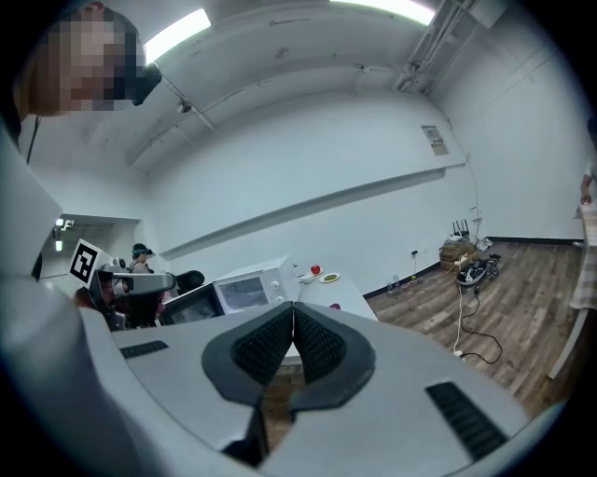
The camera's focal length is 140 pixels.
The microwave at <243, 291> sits 38.3 in from the camera.
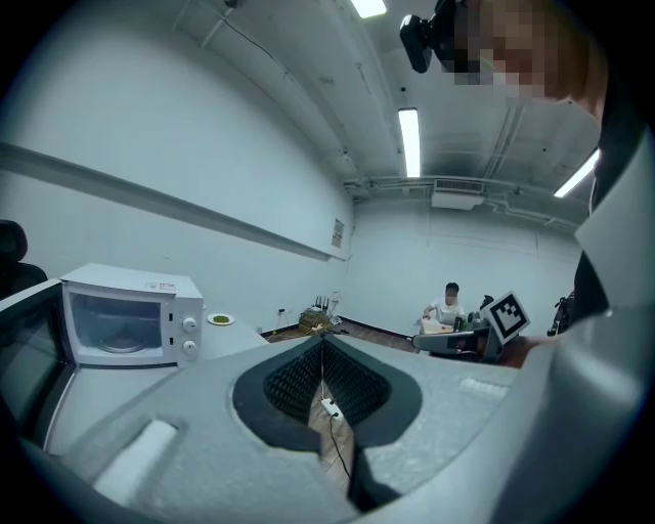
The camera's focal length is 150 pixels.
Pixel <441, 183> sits 84.8 in from the camera.
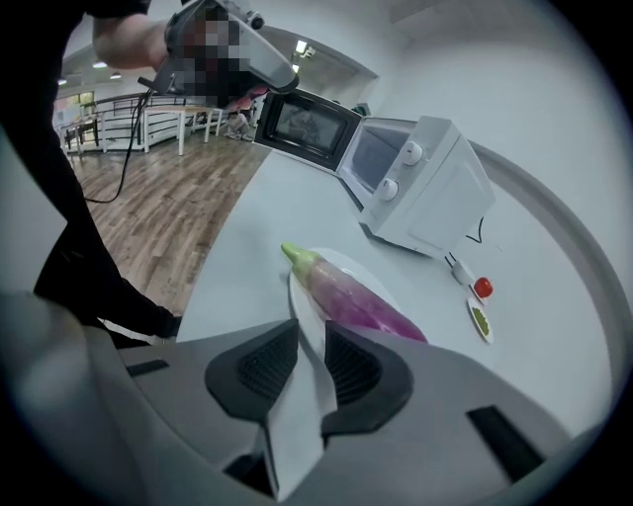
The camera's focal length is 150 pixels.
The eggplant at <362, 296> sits 4.7 in from the camera.
